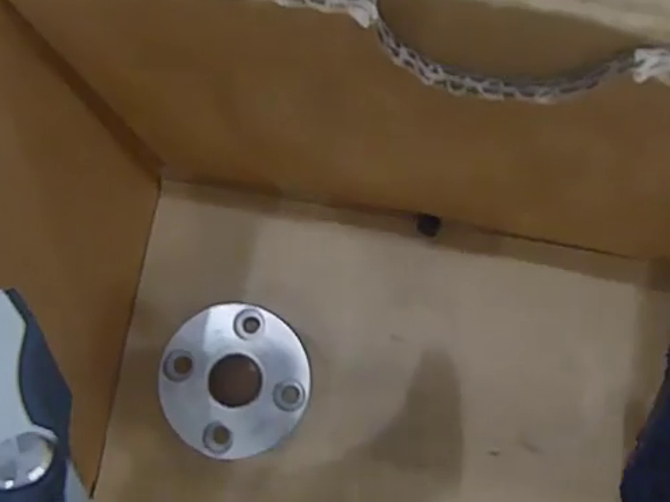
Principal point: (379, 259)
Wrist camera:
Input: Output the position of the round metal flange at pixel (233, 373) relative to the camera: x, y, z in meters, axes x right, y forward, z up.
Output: -0.047, 0.249, -0.038
